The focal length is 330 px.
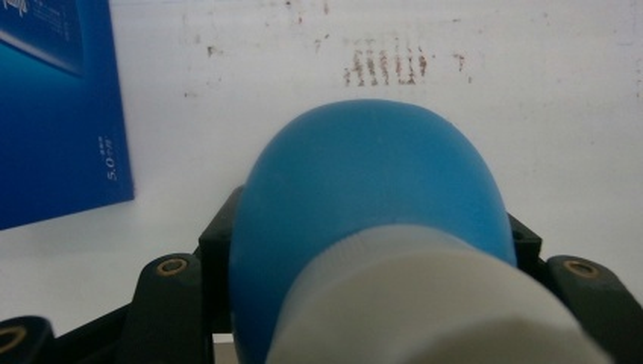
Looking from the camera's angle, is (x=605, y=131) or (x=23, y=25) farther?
(x=605, y=131)

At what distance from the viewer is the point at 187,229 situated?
288mm

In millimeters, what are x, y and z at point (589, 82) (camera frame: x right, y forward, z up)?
(238, 290, 89)

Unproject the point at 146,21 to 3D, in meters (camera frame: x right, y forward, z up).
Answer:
(-0.146, 0.271, 0.134)

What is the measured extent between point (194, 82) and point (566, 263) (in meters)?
0.279

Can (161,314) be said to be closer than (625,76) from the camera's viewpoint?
Yes

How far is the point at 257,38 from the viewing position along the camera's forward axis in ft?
0.905

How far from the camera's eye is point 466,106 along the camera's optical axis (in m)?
0.288

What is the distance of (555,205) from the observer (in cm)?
29.9

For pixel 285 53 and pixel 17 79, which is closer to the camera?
pixel 17 79

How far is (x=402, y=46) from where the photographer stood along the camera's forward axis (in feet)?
0.922

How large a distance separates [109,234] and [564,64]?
42.6cm

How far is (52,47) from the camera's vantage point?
0.201m

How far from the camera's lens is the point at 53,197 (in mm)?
195

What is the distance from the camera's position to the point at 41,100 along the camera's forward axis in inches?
7.52

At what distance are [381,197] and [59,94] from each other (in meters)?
0.226

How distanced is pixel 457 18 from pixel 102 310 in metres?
0.402

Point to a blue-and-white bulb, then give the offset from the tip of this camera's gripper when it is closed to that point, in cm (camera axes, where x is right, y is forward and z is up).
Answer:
[372,205], offset (0.2, -3.6, 0.2)
